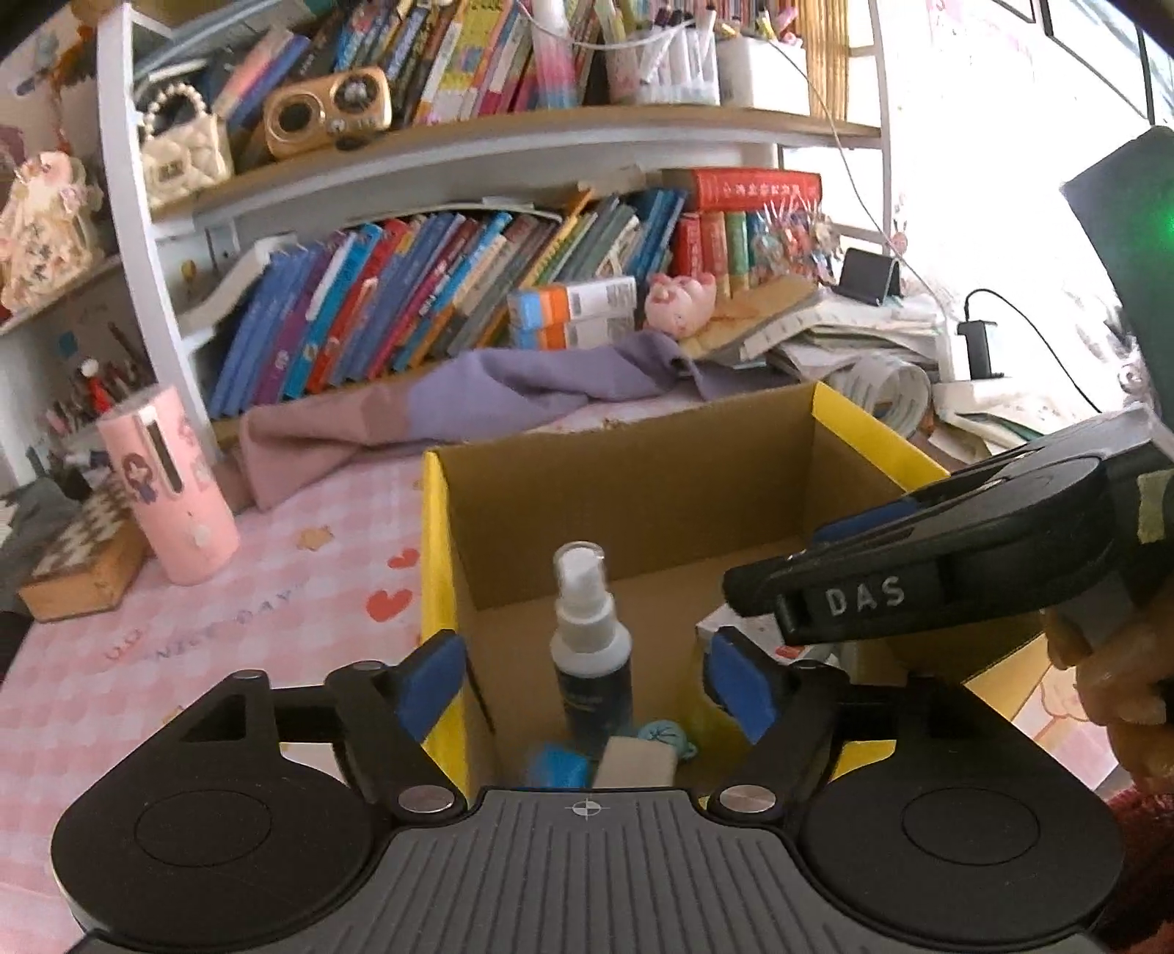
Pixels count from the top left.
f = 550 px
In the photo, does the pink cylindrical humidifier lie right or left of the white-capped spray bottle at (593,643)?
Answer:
left
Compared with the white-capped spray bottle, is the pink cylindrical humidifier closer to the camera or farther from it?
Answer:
farther
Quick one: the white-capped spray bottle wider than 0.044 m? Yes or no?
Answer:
no
